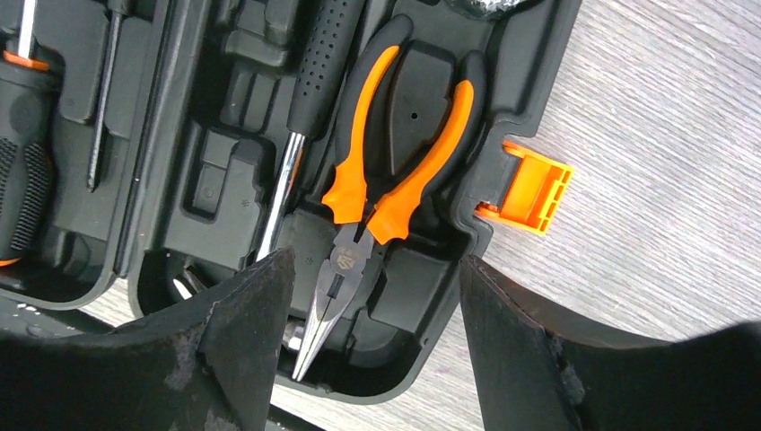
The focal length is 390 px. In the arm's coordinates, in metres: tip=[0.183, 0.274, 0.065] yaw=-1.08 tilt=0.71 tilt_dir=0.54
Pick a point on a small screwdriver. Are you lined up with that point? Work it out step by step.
Small screwdriver: at (30, 84)
Going straight down, the gripper lands at: (377, 247)
Offset right in the image: about -0.147 m
Offset up in the image: about 0.067 m
Image right, in the arm's axes = (cos(yaw), sin(yaw)) = (cos(-1.08), sin(-1.08)) = (0.471, -0.882)
Image up, in the arm's axes = (-sin(yaw), cos(yaw)) = (0.882, 0.471)
Move = offset right * image right + offset up * image up = -0.147 * (0.471, -0.882) + 0.067 * (0.882, 0.471) = (-0.010, 0.161) m
Goal = tip + move = (0.183, 0.274) + (-0.010, 0.161) = (0.173, 0.435) m
Length of the move = sqrt((-0.010)^2 + 0.161^2) = 0.161 m
Lined up (within 0.02 m)? 0.161 >= 0.02, so no
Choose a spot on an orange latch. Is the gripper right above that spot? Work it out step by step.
Orange latch: at (527, 210)
Going straight down, the gripper lands at: (377, 247)
Offset right in the image: about 0.074 m
Offset up in the image: about 0.011 m
Image right, in the arm's axes = (cos(yaw), sin(yaw)) = (cos(-1.08), sin(-1.08)) = (0.471, -0.882)
Image up, in the arm's axes = (-sin(yaw), cos(yaw)) = (0.882, 0.471)
Move = offset right * image right + offset up * image up = 0.074 * (0.471, -0.882) + 0.011 * (0.882, 0.471) = (0.045, -0.060) m
Goal = tip + move = (0.183, 0.274) + (0.045, -0.060) = (0.228, 0.214) m
Length of the move = sqrt(0.045^2 + (-0.060)^2) = 0.075 m
Lined up (within 0.02 m)? 0.075 >= 0.02, so no
